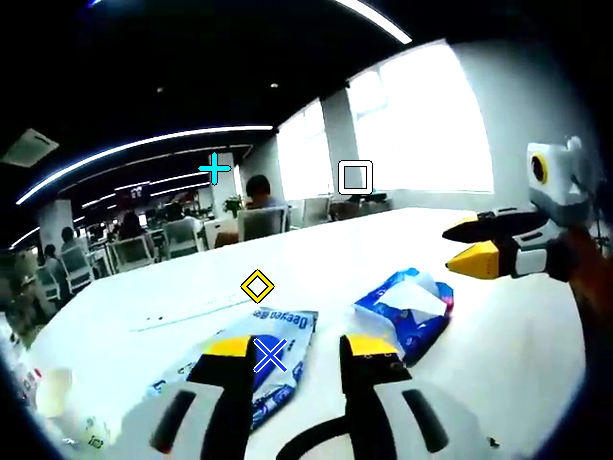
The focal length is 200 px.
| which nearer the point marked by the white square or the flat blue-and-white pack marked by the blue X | The flat blue-and-white pack marked by the blue X |
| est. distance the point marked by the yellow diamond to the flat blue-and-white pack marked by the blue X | 25 cm |
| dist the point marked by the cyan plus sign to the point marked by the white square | 388 cm |
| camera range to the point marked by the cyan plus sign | 476 cm |
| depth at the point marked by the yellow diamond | 44 cm |
